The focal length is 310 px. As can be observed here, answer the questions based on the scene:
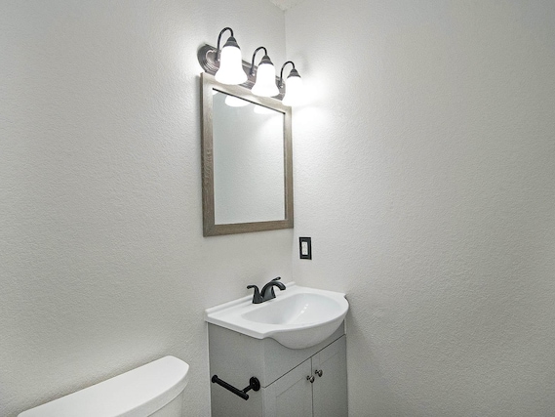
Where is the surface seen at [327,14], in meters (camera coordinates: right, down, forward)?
(0.28, -1.10, 1.79)

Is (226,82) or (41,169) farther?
(226,82)

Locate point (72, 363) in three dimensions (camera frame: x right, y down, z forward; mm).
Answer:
(-688, 520, 1020)

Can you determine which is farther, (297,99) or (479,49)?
(297,99)

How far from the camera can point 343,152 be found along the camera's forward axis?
1720mm

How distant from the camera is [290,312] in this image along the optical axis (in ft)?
5.54

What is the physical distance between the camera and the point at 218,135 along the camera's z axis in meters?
1.52

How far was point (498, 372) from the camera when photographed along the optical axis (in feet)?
4.43

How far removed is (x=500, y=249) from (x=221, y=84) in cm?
143

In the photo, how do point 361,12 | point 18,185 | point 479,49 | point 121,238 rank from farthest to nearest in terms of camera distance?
point 361,12 → point 479,49 → point 121,238 → point 18,185

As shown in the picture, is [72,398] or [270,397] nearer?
[72,398]

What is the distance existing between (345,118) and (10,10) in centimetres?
143

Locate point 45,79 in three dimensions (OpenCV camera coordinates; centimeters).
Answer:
(-76, -42, 99)

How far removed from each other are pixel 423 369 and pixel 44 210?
1708 millimetres

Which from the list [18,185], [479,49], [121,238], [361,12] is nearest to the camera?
[18,185]

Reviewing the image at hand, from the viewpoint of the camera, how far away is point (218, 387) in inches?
55.4

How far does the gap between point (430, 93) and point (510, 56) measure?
303 mm

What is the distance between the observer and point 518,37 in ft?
4.26

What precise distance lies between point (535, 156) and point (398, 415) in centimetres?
133

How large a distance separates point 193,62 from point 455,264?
4.91 ft

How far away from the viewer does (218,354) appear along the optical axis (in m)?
1.40

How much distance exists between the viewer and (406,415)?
1.55 metres

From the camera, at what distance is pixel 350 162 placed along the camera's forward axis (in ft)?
5.58
